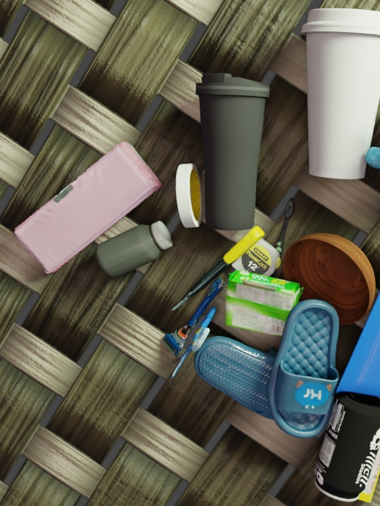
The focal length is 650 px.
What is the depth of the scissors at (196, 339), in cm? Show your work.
Opposite edges: (215, 307), (172, 377)
Real size across the line of sight ≈ 12.6 cm
Size in pixels = √((215 - 172)² + (377 - 307)²) = 82 px
Distance = focal length × real size / size in pixels = 650 × 12.6 / 82 = 99.9 cm
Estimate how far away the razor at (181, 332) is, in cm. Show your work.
Opposite edges: (219, 277), (170, 350)
Real size across the line of sight ≈ 13.8 cm
Size in pixels = √((219 - 170)² + (350 - 277)²) = 88 px
Distance = focal length × real size / size in pixels = 650 × 13.8 / 88 = 101.9 cm
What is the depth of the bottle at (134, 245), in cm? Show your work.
Opposite edges: (99, 264), (169, 231)
Real size across the line of sight ≈ 11.9 cm
Size in pixels = √((169 - 99)² + (264 - 231)²) = 77 px
Distance = focal length × real size / size in pixels = 650 × 11.9 / 77 = 100.5 cm
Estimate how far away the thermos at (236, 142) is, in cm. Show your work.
Opposite edges: (234, 76), (215, 230)
Real size across the line of sight ≈ 22.6 cm
Size in pixels = √((234 - 215)² + (230 - 76)²) = 155 px
Distance = focal length × real size / size in pixels = 650 × 22.6 / 155 = 94.8 cm
